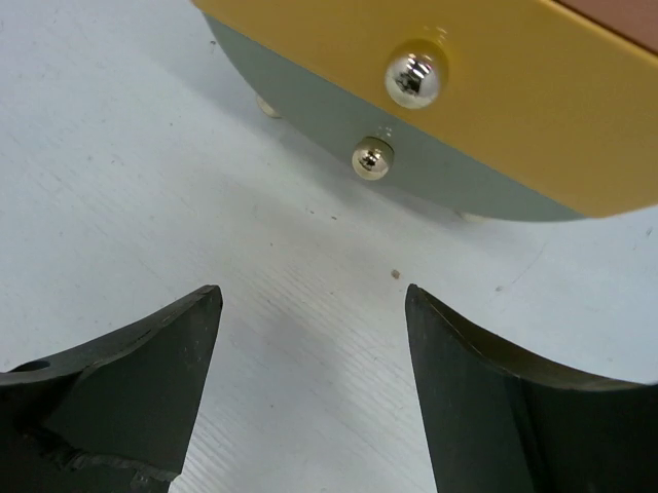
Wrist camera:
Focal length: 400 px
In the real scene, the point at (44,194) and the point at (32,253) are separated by 0.038 metres, point to point.
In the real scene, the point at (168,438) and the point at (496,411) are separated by 0.081 metres, point to point.
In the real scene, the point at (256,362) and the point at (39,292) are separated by 0.139 metres, point to point.
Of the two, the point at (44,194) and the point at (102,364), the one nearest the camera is the point at (102,364).
